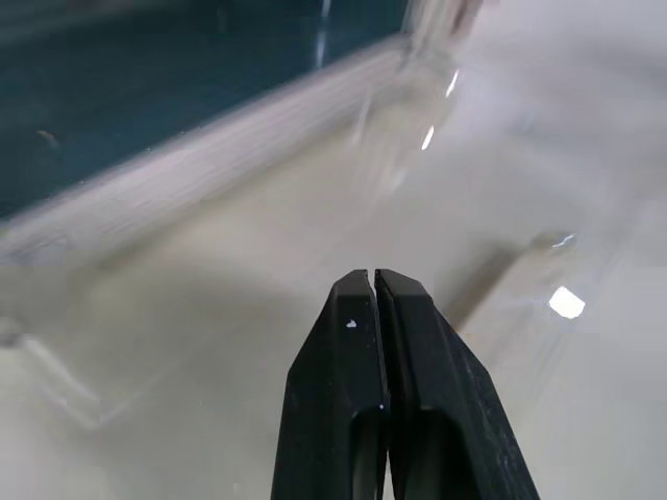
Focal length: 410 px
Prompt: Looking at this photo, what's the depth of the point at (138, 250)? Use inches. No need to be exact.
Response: About 7in from the camera.

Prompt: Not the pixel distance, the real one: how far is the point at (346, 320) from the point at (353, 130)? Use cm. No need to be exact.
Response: They're about 19cm apart.

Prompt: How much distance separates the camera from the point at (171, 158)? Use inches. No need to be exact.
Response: Roughly 6in from the viewpoint.

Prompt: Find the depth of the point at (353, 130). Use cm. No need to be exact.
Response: 24cm from the camera.

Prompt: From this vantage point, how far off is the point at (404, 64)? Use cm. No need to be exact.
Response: Around 23cm.

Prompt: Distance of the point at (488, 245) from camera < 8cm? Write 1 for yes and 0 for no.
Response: 0

